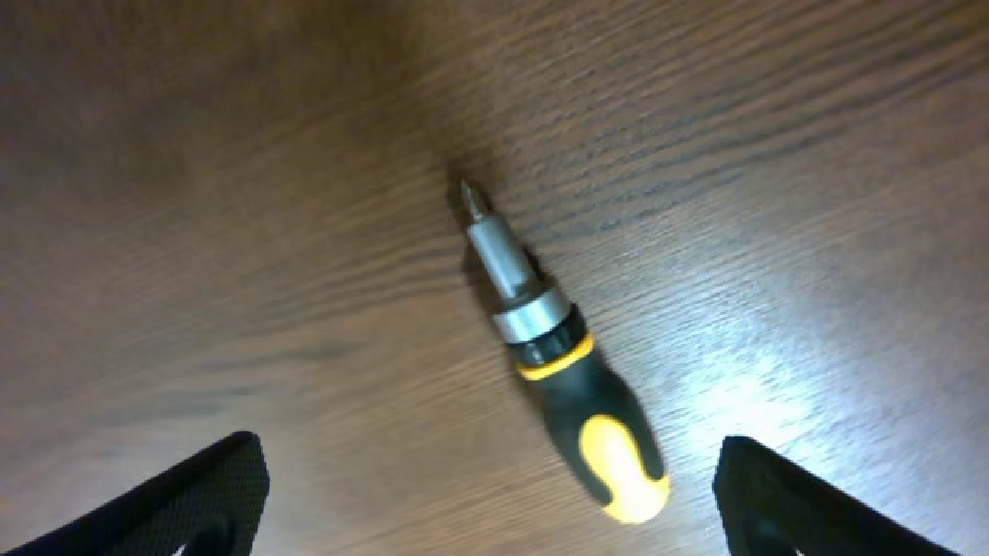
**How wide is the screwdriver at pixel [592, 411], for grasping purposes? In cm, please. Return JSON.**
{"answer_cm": 2.4}

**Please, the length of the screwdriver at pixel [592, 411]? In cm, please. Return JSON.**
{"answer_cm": 12.1}

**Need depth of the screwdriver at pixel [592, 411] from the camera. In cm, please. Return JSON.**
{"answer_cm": 14.9}

